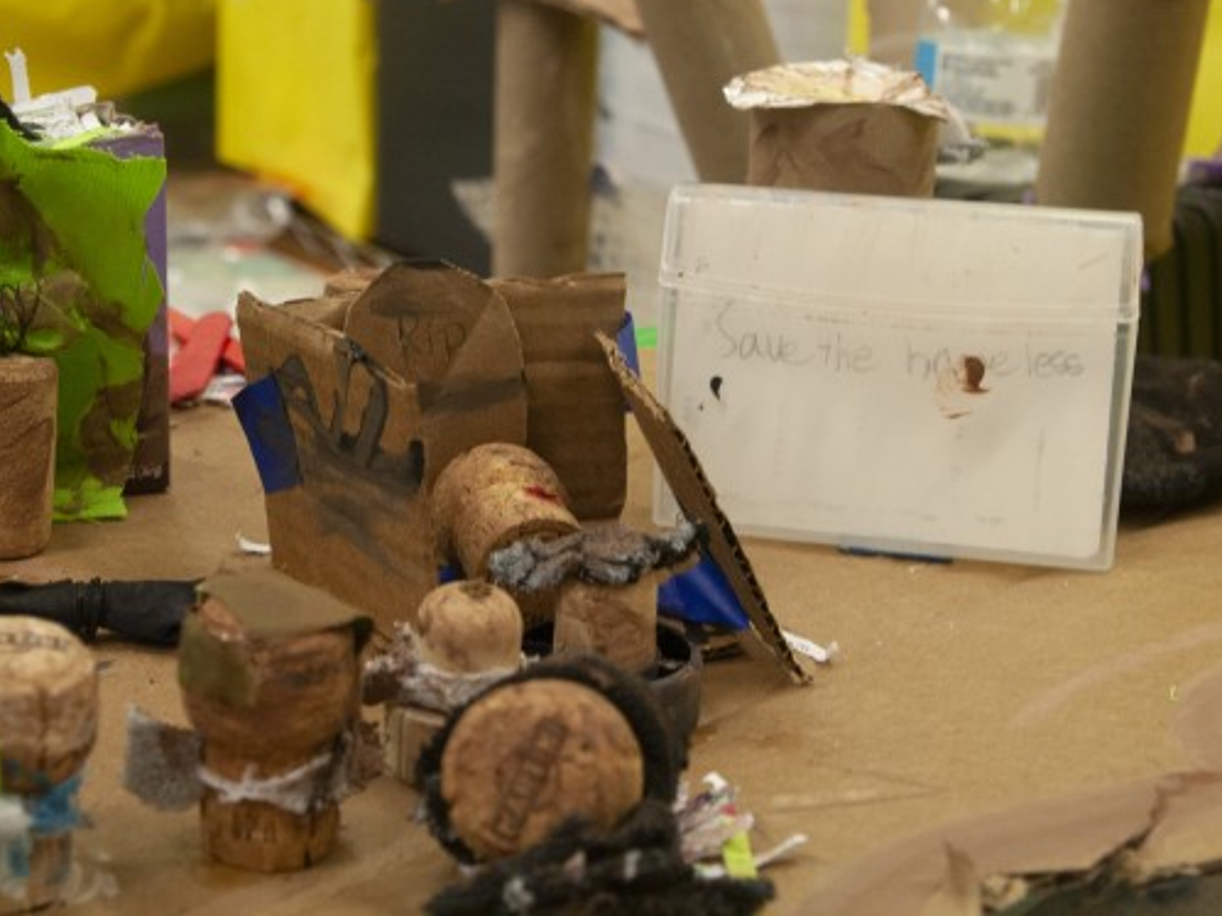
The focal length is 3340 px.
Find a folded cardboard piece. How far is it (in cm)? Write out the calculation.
Location: (442, 405)
Edges: (236, 400), (696, 464)
Apparent size = √((696 − 236)² + (464 − 400)²) = 464 px
Physical size ≈ 9.9 cm
Depth = focal length × physical size ÷ apparent size = 3340 × 9.9 ÷ 464 = 71.3 cm
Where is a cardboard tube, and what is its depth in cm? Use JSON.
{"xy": [1127, 79], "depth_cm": 83.2}
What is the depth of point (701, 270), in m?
0.77
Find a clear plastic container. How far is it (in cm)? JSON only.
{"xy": [1000, 8], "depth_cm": 94.0}
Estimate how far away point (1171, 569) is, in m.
0.75
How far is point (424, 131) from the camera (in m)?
1.32
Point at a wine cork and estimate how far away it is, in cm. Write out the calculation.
Location: (270, 716)
Edges: (268, 569), (273, 870)
Apparent size = √((273 − 268)² + (870 − 569)²) = 301 px
Physical size ≈ 5.5 cm
Depth = focal length × physical size ÷ apparent size = 3340 × 5.5 ÷ 301 = 61.0 cm
